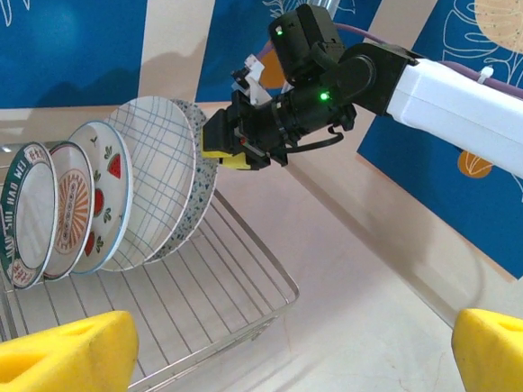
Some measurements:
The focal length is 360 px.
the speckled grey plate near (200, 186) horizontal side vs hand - left
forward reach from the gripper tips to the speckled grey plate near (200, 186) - 13.3 in
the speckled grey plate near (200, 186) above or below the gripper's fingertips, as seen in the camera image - above
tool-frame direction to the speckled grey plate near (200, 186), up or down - down
